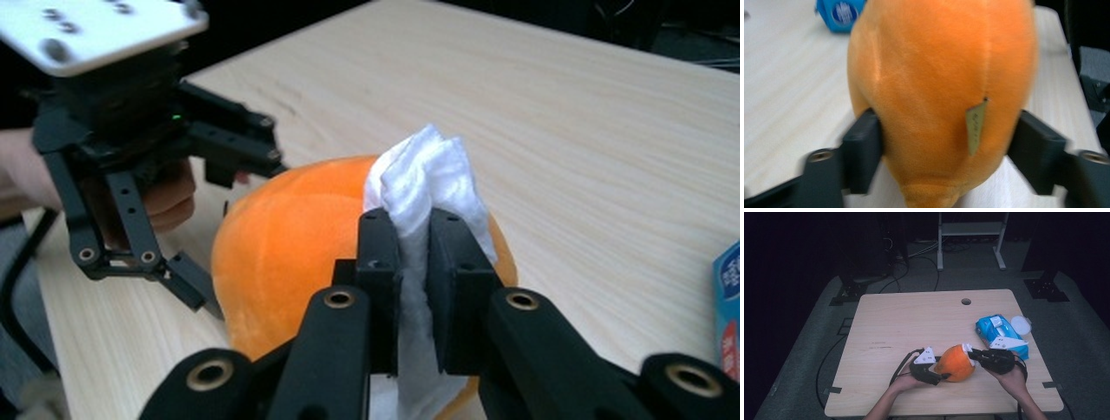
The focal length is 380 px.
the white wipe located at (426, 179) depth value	109 millimeters
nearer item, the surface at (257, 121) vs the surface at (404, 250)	the surface at (404, 250)
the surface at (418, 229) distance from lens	97 millimeters
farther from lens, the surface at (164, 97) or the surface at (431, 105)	the surface at (431, 105)
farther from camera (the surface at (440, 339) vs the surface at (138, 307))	the surface at (138, 307)
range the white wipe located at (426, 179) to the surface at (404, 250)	24 millimeters
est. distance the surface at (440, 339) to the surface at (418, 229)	28 millimeters
